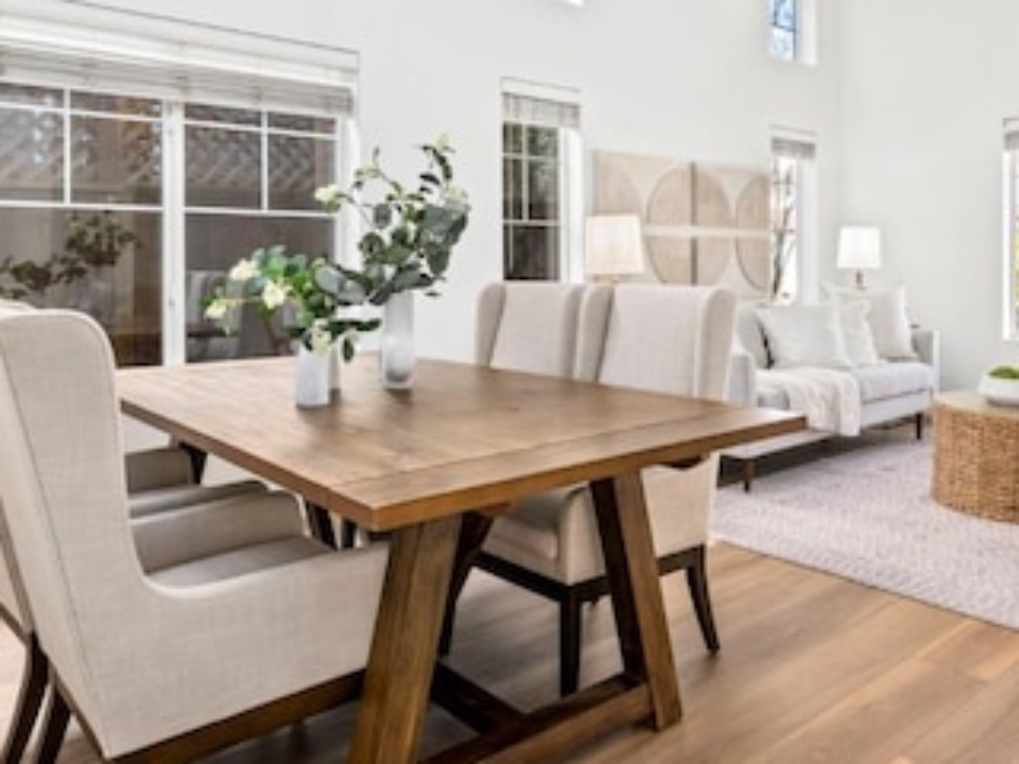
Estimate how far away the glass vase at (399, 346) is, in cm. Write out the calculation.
Edge pixels: (399, 292), (397, 389)
Real size ≈ 26.7 cm
Apparent size = √((399 - 397)² + (389 - 292)²) = 97 px
Focal length ≈ 940 px
Depth = focal length × real size / apparent size = 940 × 26.7 / 97 = 258.7 cm
